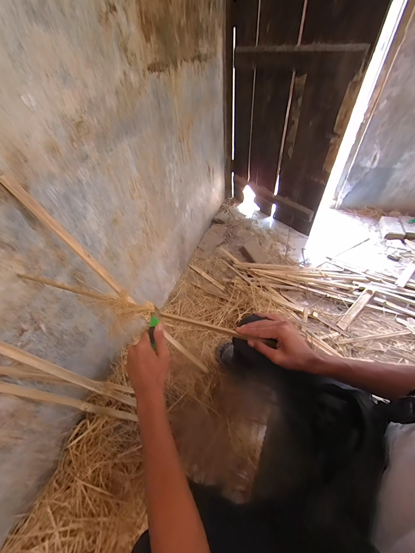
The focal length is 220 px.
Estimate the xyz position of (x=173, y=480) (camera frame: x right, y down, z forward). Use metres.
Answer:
(-0.051, 0.304, 0.322)

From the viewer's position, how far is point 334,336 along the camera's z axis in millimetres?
1003

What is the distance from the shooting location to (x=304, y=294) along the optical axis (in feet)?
3.85

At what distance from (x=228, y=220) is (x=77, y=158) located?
4.152ft

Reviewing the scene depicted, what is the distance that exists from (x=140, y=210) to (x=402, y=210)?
6.795ft

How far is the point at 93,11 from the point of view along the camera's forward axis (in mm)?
529

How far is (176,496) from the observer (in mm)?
309

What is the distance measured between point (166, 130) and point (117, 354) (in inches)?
37.91

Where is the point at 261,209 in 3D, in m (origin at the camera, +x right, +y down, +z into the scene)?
(0.435, -0.536, 1.732)

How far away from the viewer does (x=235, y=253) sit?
144.5 cm

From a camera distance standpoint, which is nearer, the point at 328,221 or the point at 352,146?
the point at 352,146

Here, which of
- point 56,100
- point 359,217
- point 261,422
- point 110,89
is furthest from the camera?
point 359,217

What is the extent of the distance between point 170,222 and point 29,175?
65.7 centimetres

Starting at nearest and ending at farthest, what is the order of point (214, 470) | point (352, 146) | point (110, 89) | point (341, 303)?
point (110, 89)
point (214, 470)
point (341, 303)
point (352, 146)

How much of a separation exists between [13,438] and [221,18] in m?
1.97

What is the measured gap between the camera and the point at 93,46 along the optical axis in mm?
550

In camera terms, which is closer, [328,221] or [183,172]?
[183,172]

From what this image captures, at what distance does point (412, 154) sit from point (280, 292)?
1245 millimetres

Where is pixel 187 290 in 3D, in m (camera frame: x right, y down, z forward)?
(-0.117, 0.080, 1.257)

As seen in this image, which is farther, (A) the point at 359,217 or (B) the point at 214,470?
(A) the point at 359,217

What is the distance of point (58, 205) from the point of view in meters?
0.55

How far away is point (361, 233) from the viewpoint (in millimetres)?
1679

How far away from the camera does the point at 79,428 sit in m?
0.72
